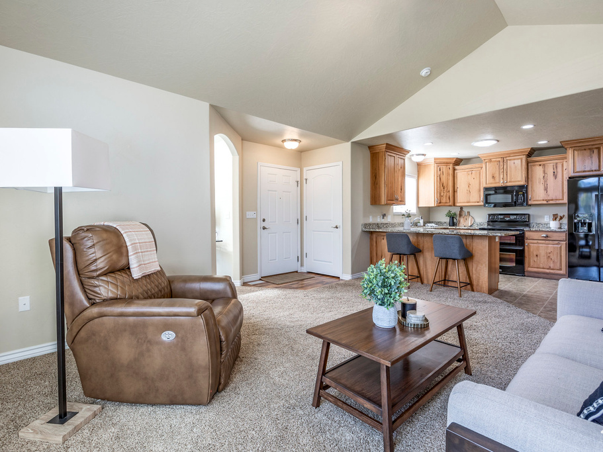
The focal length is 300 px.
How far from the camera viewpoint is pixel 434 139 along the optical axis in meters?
5.04

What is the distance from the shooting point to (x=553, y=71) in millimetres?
3235

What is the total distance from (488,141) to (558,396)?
493cm

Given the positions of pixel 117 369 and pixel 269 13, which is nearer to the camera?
pixel 117 369

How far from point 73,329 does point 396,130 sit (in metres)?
4.43

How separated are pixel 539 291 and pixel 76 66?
616 cm

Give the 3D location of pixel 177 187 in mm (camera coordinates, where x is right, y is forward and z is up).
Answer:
(-1313, 3103, 404)

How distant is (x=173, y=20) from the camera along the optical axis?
7.63 ft

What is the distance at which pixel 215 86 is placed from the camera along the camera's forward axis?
10.3ft

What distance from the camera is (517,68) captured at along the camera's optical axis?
11.3 feet

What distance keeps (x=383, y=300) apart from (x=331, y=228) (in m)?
3.73

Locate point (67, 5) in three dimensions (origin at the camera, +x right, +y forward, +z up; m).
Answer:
(-1.63, 2.03, 1.54)

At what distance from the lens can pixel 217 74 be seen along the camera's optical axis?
9.75 ft

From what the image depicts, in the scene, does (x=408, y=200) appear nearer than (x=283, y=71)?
No

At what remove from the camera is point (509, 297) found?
13.5 ft

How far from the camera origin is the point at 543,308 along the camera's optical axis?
365 cm

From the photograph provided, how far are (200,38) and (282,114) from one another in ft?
4.90

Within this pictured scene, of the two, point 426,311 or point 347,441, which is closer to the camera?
point 347,441

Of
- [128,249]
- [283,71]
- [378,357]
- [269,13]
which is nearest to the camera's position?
[378,357]

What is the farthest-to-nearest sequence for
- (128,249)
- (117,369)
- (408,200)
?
1. (408,200)
2. (128,249)
3. (117,369)

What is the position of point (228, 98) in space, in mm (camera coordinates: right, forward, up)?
(-833, 3345, 1433)

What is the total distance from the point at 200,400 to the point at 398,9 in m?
3.53

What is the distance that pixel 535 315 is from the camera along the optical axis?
3373 millimetres
